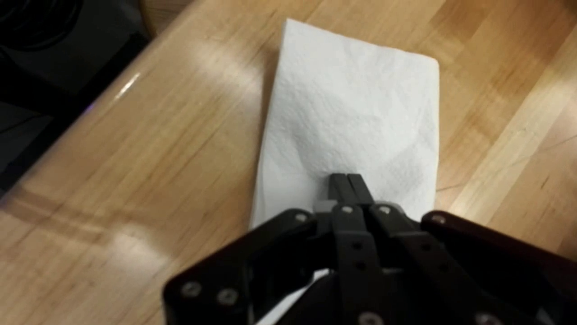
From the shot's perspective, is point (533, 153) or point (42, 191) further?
point (533, 153)

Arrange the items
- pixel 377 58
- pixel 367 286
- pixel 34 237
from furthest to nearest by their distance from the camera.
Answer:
pixel 377 58 > pixel 34 237 > pixel 367 286

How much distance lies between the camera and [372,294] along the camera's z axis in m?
0.077

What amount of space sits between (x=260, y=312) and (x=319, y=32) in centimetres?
12.8

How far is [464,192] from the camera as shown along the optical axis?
19.2 centimetres

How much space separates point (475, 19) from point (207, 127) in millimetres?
168

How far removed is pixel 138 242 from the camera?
152 millimetres

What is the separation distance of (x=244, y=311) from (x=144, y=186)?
9.0 centimetres

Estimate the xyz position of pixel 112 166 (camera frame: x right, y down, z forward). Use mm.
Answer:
(-80, 1, 150)

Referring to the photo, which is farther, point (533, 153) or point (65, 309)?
point (533, 153)

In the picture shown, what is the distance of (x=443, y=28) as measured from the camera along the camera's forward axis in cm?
19.0

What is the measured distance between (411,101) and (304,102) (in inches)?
2.32

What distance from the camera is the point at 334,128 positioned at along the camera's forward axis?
0.162m

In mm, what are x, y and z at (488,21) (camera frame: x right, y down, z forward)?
(118, -84, 197)

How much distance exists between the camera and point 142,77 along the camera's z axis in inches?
5.99

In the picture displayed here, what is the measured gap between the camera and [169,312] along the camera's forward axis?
0.077m

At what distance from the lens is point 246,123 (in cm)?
16.3

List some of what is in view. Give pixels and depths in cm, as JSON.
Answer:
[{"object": "tissue", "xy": [356, 104], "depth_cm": 16.4}, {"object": "table", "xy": [180, 149], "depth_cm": 15.6}]
